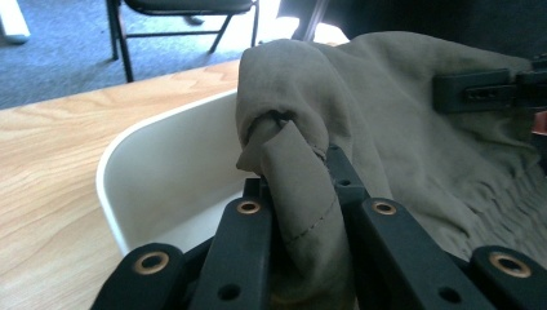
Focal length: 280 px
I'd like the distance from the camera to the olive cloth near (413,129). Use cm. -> 18.9 centimeters
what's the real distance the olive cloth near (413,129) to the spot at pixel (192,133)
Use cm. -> 14.8 centimeters
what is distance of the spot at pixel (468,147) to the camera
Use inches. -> 7.5 inches
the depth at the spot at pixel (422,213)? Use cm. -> 16.3 centimeters
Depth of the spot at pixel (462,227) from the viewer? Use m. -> 0.163 meters
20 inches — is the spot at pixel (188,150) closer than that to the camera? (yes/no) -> yes
